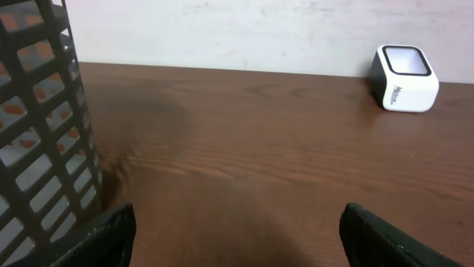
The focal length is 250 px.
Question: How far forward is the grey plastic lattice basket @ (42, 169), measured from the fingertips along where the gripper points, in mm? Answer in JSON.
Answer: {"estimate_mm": 83}

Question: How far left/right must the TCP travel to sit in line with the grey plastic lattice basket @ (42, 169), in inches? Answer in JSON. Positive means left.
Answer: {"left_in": 5.6}

